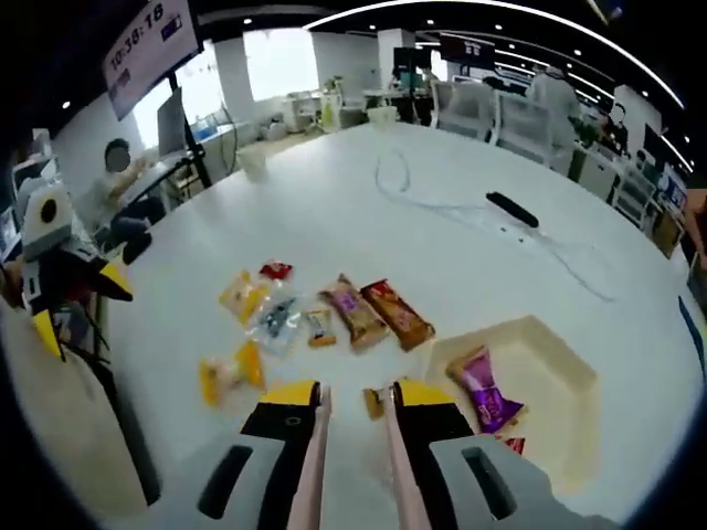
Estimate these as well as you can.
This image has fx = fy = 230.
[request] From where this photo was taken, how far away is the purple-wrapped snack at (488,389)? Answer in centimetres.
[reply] The camera is 15.1 centimeters from the purple-wrapped snack at (488,389).
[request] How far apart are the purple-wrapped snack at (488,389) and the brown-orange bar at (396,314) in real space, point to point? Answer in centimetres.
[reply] Estimated: 11.4 centimeters.
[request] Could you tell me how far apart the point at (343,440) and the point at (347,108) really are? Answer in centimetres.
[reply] Approximately 386.0 centimeters.
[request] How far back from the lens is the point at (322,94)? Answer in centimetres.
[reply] 314.0 centimeters.
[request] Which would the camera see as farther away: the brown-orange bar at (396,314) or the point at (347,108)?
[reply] the point at (347,108)
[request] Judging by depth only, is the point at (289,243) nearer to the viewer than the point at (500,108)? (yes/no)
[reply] Yes.
